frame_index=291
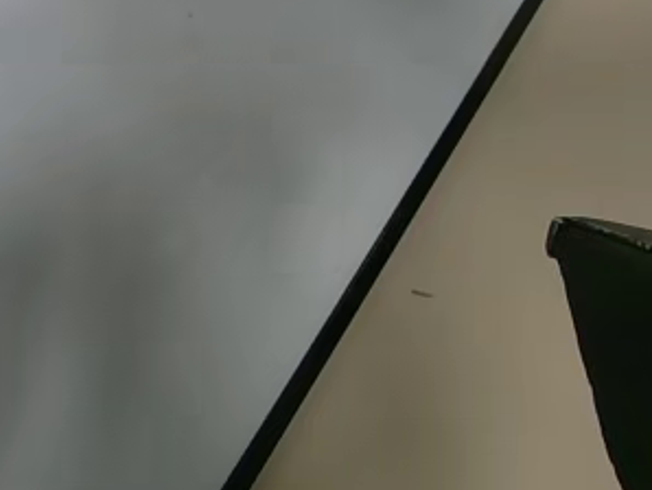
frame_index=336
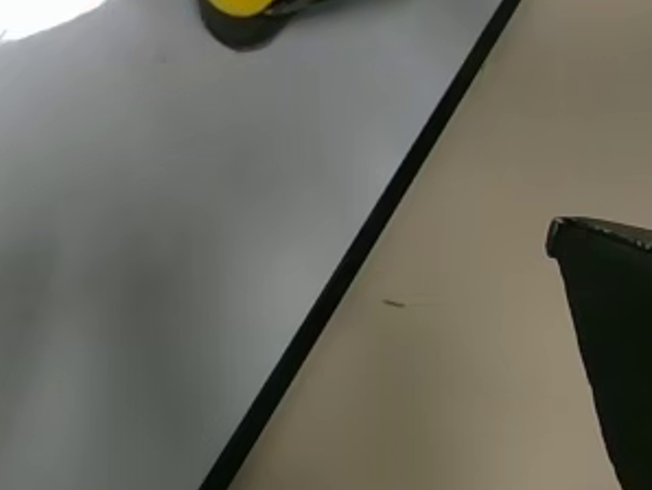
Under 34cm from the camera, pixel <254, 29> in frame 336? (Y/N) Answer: Y
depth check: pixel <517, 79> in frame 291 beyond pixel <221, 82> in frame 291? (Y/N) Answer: Y
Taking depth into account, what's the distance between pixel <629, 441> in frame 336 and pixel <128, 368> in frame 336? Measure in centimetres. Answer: About 8.4cm apart.
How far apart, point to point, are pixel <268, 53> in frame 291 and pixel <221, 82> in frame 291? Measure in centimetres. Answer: Somewhere around 1.3cm.
